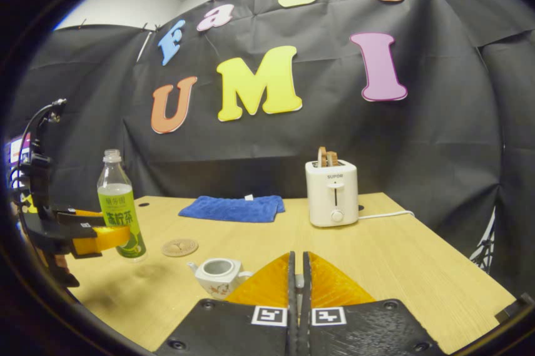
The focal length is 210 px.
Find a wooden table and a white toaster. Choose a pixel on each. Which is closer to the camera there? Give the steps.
Wooden table: pixel (400, 260), depth ≈ 30.8 cm
White toaster: pixel (331, 201), depth ≈ 48.8 cm
Comparison: 30.8 < 48.8
Closer: wooden table
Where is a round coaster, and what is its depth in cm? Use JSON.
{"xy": [179, 247], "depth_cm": 40.0}
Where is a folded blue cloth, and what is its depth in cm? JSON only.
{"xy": [234, 208], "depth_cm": 65.2}
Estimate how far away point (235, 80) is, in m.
0.743
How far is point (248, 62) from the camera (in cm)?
71.6
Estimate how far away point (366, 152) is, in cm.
68.7
